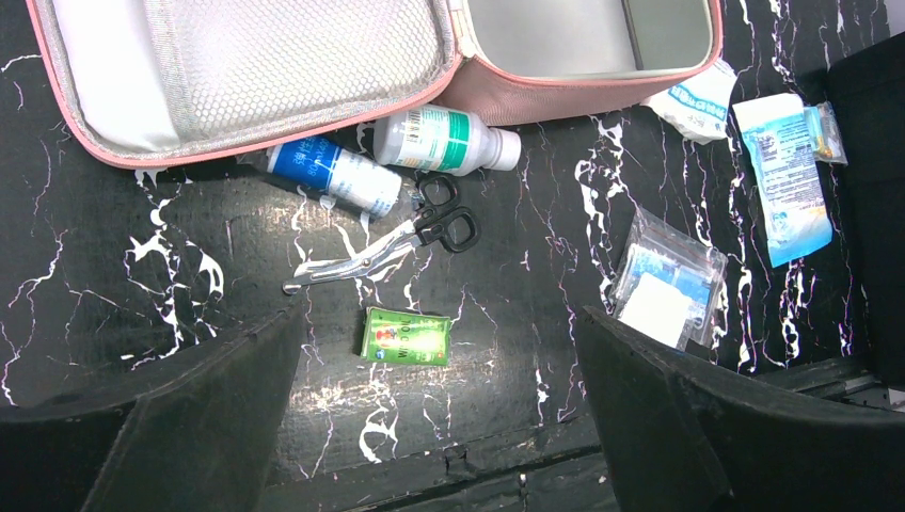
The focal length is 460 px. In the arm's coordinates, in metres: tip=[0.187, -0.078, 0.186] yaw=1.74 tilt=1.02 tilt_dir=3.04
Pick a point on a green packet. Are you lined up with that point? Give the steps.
Green packet: pixel (407, 336)
Where the gripper would land, going straight down: (337, 307)
Offset right in the picture: about 0.042 m
Offset up in the picture: about -0.018 m
Picture right, in the arm's axes = (cos(yaw), sin(yaw)) = (cos(1.74), sin(1.74)) = (-0.168, 0.986)
Picture up, in the arm's axes = (-sin(yaw), cos(yaw)) = (-0.986, -0.168)
Move = offset right * picture right + offset up * picture up = 0.042 * (-0.168, 0.986) + (-0.018) * (-0.986, -0.168) = (0.011, 0.044) m
New position = tip + move = (0.187, -0.078) + (0.011, 0.044) = (0.198, -0.034) m
Distance to move = sqrt(0.011^2 + 0.044^2) = 0.045 m
Lined up (within 0.02 m)? 0.045 >= 0.02, so no
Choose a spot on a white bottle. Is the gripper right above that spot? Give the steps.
White bottle: pixel (431, 138)
Where the gripper would land, going straight down: (337, 307)
Offset right in the picture: about 0.049 m
Offset up in the picture: about 0.109 m
Picture right, in the arm's axes = (cos(yaw), sin(yaw)) = (cos(1.74), sin(1.74)) = (-0.168, 0.986)
Picture up, in the arm's axes = (-sin(yaw), cos(yaw)) = (-0.986, -0.168)
Move = offset right * picture right + offset up * picture up = 0.049 * (-0.168, 0.986) + 0.109 * (-0.986, -0.168) = (-0.116, 0.030) m
New position = tip + move = (0.187, -0.078) + (-0.116, 0.030) = (0.071, -0.048) m
Distance to move = sqrt((-0.116)^2 + 0.030^2) = 0.120 m
Lined up (within 0.02 m)? 0.120 >= 0.02, so no
